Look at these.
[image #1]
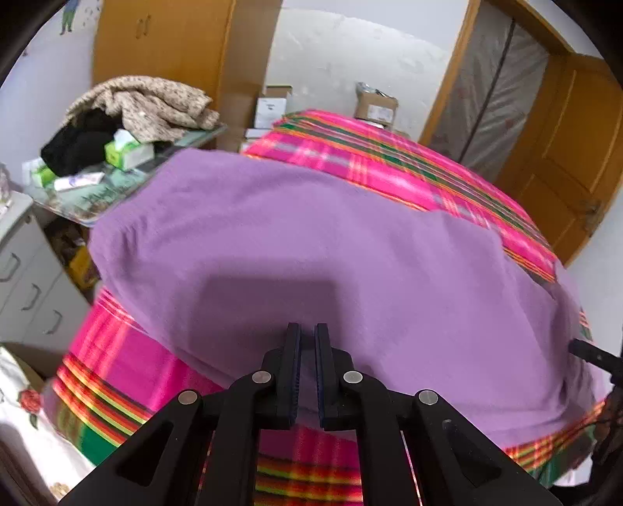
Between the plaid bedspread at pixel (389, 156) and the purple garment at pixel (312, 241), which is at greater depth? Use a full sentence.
Ranking the plaid bedspread at pixel (389, 156) and the purple garment at pixel (312, 241) by depth, the farther comes out as the plaid bedspread.
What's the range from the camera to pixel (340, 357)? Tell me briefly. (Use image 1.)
Pixel (340, 357) has a depth from the camera of 0.092 meters.
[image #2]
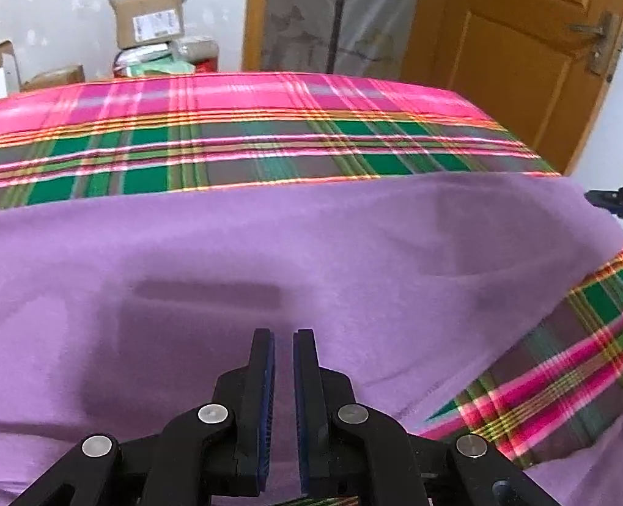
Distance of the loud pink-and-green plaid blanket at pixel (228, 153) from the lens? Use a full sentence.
From the viewpoint of this photo, the loud pink-and-green plaid blanket at pixel (228, 153) is 0.304 meters away.
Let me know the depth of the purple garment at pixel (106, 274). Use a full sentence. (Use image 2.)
Relative to the camera, the purple garment at pixel (106, 274) sits at a depth of 0.179 meters.
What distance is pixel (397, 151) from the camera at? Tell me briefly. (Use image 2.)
Pixel (397, 151) has a depth from the camera of 0.356 meters.
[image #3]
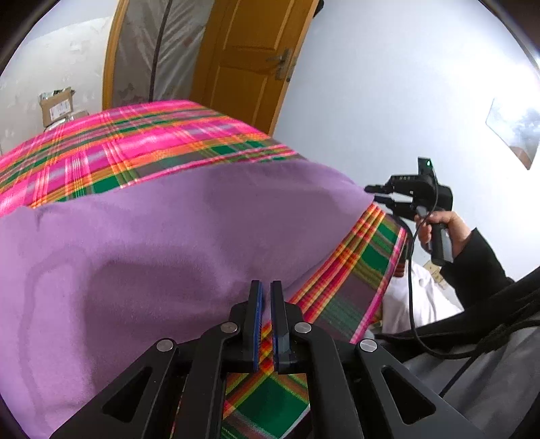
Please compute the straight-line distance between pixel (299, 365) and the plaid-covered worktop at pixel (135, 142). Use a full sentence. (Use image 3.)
The straight-line distance between pixel (299, 365) and the plaid-covered worktop at pixel (135, 142) is 0.390 meters.
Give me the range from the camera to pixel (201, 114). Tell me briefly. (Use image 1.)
From the lens, pixel (201, 114) is about 0.574 meters away.
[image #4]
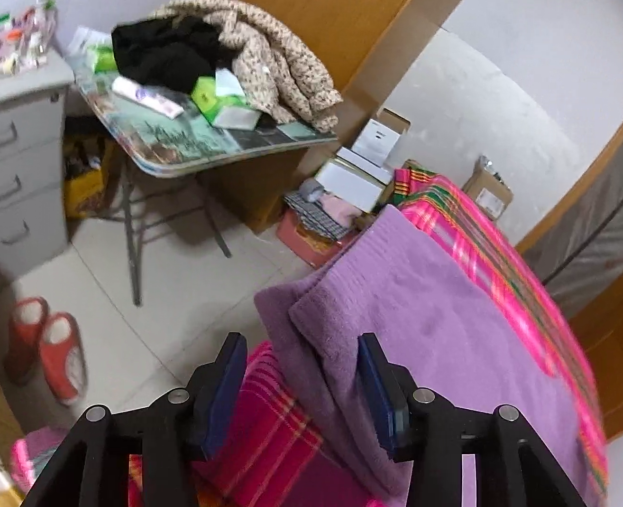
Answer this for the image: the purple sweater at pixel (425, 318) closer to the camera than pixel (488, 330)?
yes
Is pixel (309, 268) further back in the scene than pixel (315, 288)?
yes
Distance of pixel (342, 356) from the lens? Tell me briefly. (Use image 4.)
The camera sees pixel (342, 356) at a depth of 0.111 meters.
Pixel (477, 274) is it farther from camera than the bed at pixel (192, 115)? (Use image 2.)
no
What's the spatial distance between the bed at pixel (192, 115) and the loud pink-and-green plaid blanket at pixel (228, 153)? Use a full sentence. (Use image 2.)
The distance of the bed at pixel (192, 115) from the loud pink-and-green plaid blanket at pixel (228, 153) is about 0.088 meters.
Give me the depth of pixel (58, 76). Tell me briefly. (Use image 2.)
Pixel (58, 76) is at a depth of 0.746 meters.
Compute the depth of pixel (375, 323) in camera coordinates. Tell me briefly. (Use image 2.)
In camera coordinates, pixel (375, 323) has a depth of 0.191 meters.
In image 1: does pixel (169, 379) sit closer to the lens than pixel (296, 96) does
yes
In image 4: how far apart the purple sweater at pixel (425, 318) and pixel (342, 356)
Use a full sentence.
Pixel (342, 356) lies at a distance from the purple sweater at pixel (425, 318) of about 0.075 meters.
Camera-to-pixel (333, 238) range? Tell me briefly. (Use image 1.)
The scene depth at pixel (333, 238) is 0.168 meters.
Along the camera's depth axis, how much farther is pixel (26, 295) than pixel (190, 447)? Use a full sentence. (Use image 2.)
Pixel (26, 295) sits deeper in the scene than pixel (190, 447), by 0.090 meters.
